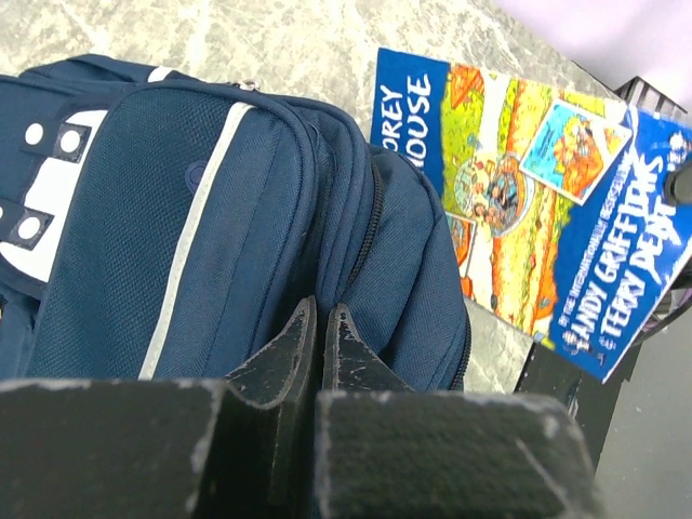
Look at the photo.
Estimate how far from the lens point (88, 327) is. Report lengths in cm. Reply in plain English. 17.3 centimeters, roughly.
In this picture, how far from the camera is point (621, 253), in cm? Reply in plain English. That's 20.5 centimeters.
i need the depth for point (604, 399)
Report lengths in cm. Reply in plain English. It's about 46.4 centimeters away.
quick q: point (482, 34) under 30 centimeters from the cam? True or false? false
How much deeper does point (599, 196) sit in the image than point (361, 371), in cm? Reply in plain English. By about 12.0 centimeters.
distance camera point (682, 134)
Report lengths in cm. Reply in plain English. Around 18.3 centimeters.
